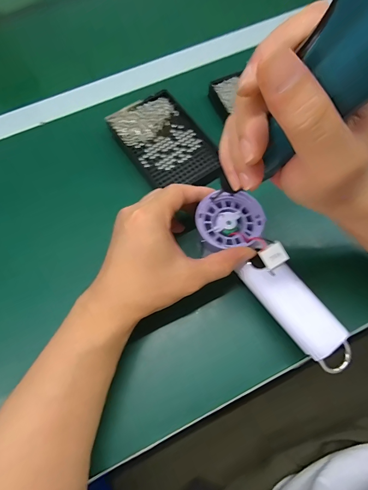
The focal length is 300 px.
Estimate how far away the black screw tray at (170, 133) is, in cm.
36.8
